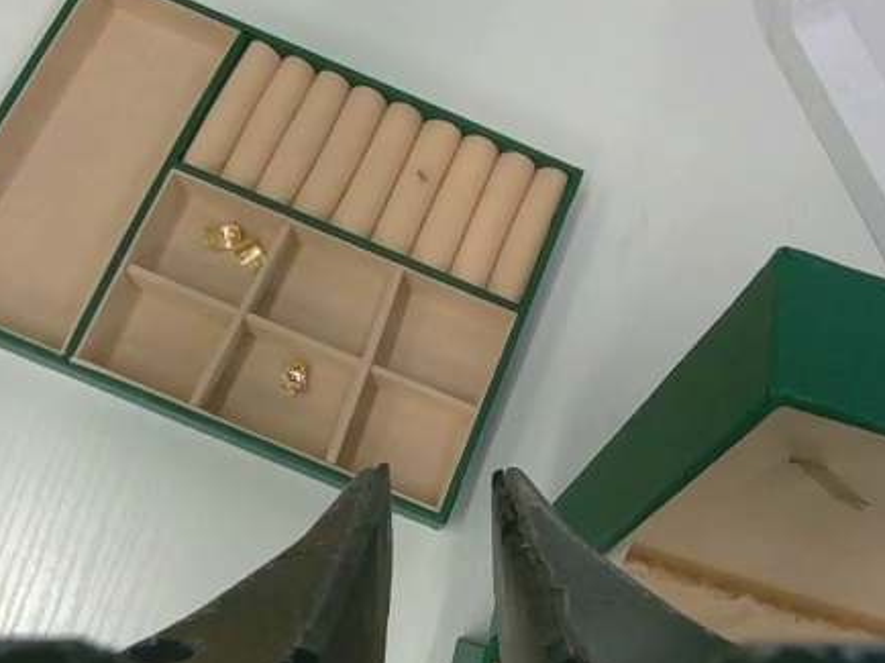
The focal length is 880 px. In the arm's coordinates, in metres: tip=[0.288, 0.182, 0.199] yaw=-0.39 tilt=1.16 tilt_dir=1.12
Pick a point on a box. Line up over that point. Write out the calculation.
Box: pixel (233, 229)
Where the gripper would land: (375, 564)
Offset right in the image ~ -0.059 m
Offset up in the image ~ 0.126 m
Image right, in the arm's axes = (cos(yaw), sin(yaw)) = (cos(-0.39), sin(-0.39)) = (0.925, -0.380)
Image up, in the arm's axes = (-sin(yaw), cos(yaw)) = (0.380, 0.925)
Move = offset right * image right + offset up * image up = -0.059 * (0.925, -0.380) + 0.126 * (0.380, 0.925) = (-0.007, 0.139) m
New position = tip + move = (0.288, 0.182) + (-0.007, 0.139) = (0.281, 0.321) m
Distance to move = sqrt((-0.007)**2 + 0.139**2) = 0.139 m
Lined up before moving (within 0.02 m)? 0.139 >= 0.02, so no
